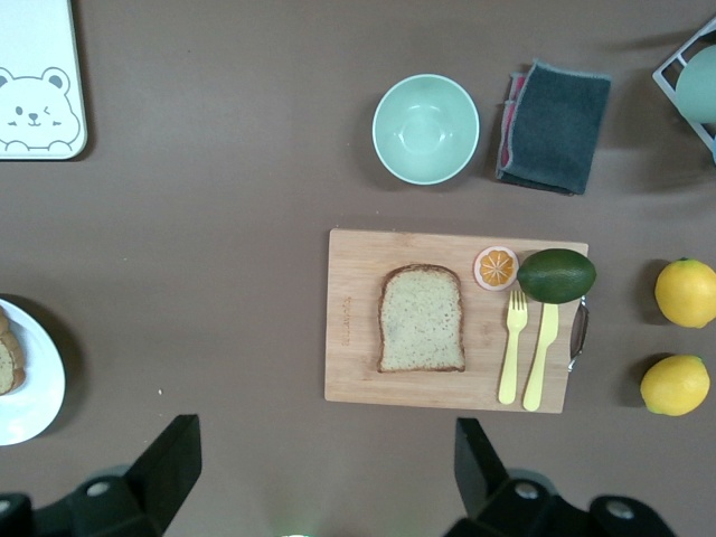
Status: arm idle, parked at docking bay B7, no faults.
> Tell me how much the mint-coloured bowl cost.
I can't tell the bowl's price from a photo.
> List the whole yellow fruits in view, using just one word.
Lemons
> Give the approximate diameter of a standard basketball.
A standard basketball is about 24 centimetres across.
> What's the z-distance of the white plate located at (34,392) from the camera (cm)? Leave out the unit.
61.6
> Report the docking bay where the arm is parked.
The arm is parked at docking bay B7.
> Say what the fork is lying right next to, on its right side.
A pale yellow knife
